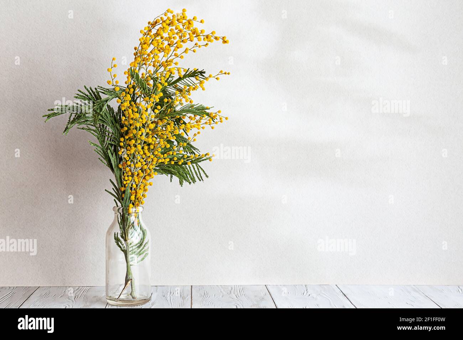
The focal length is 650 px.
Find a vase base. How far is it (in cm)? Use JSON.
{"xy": [128, 301], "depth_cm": 90.0}
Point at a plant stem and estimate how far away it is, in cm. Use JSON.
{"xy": [129, 272], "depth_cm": 90.0}
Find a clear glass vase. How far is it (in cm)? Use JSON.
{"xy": [127, 258], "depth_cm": 89.7}
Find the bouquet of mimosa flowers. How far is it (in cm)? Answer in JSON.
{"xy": [147, 125], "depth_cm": 86.9}
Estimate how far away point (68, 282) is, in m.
0.99
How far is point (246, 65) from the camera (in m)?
1.00
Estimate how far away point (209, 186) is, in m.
1.00
